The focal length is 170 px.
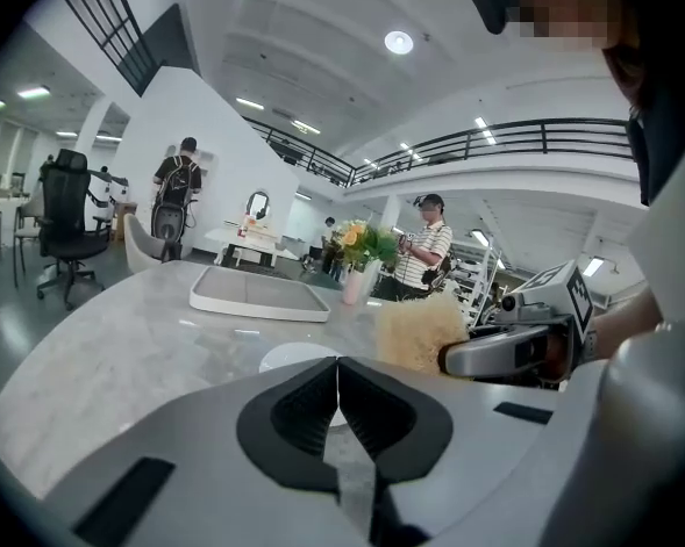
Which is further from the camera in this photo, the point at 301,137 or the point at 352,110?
the point at 301,137

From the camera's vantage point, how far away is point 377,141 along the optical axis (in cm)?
393.7

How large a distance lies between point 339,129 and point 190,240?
14.755 feet

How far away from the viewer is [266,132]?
3.516m

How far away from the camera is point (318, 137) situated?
14.039 feet

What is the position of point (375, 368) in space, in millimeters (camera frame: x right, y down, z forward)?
(18, 52, 89)

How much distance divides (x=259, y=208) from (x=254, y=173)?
665 millimetres

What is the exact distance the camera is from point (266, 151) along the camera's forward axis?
270.0 cm

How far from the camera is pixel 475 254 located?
2.415 meters

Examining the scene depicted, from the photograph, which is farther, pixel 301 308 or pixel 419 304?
pixel 301 308

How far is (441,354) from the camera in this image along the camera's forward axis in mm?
121

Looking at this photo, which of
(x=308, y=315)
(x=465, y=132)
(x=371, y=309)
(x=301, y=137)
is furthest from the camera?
(x=301, y=137)

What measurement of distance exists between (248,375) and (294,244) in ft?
14.856

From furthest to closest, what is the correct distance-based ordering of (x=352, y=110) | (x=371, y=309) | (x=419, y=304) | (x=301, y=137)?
(x=301, y=137)
(x=352, y=110)
(x=371, y=309)
(x=419, y=304)

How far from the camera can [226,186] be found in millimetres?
2501

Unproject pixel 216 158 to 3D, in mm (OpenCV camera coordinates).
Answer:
(-2152, -2006, 2294)

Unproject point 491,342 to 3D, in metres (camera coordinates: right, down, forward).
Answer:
(0.113, 0.052, 0.106)

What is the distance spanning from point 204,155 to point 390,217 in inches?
144.08

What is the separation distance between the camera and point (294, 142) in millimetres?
4137

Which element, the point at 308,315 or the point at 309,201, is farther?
the point at 309,201

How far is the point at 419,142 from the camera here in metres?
3.192

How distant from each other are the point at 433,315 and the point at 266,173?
3573 mm

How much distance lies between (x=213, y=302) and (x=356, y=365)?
1.032 ft
